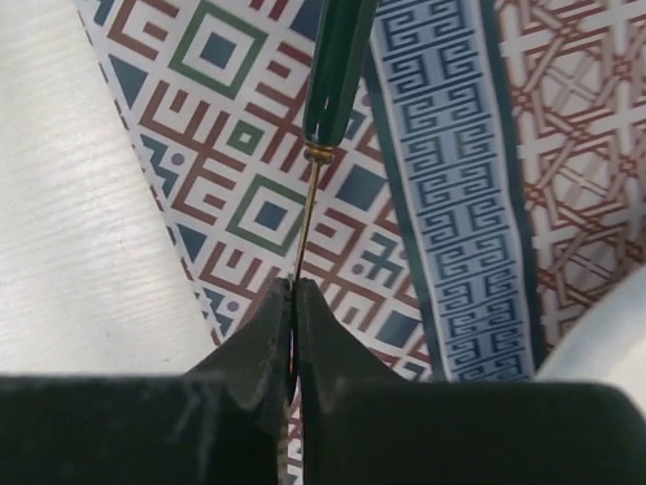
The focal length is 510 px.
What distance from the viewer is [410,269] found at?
0.203 m

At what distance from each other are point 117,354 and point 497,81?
18.2cm

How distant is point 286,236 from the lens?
194 mm

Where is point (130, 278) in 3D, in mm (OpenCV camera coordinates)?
(-75, 14, 194)

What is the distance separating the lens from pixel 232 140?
18.0 cm

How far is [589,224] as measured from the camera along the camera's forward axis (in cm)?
20.5

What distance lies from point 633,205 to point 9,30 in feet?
0.784

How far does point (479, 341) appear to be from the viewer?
0.220 meters

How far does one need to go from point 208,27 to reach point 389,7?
6.2 centimetres

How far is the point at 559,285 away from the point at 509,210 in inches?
1.65

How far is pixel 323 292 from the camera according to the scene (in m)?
0.204

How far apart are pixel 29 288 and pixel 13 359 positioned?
0.034 m

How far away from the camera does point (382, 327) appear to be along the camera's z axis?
0.691 feet

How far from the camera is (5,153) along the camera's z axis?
173 millimetres

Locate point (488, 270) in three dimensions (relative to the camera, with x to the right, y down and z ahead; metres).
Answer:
(0.066, 0.011, 0.206)

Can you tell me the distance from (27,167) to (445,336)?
17.6 cm

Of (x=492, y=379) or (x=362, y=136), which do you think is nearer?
(x=362, y=136)

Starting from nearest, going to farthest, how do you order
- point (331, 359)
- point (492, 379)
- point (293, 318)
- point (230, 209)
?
point (331, 359)
point (293, 318)
point (230, 209)
point (492, 379)

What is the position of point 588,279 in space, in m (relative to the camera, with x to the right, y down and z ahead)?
(0.110, 0.015, 0.214)

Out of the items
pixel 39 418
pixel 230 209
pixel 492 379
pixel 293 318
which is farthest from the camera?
pixel 492 379

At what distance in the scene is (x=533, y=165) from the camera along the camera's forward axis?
195 millimetres

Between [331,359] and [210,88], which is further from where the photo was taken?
[210,88]

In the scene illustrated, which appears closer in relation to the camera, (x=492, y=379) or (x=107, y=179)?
(x=107, y=179)
